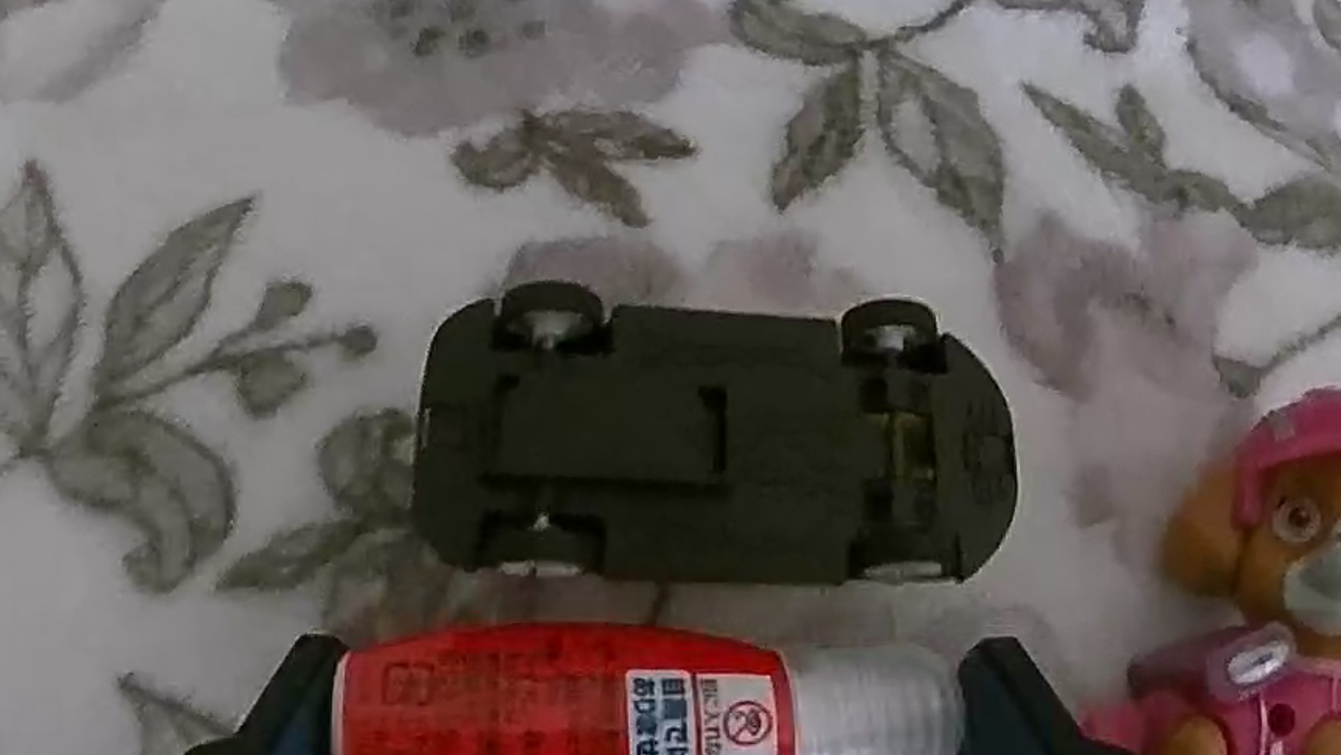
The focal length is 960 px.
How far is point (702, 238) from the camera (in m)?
0.148
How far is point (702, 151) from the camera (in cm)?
15.3
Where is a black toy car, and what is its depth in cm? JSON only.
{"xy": [634, 445], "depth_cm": 11.0}
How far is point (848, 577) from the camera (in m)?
0.112
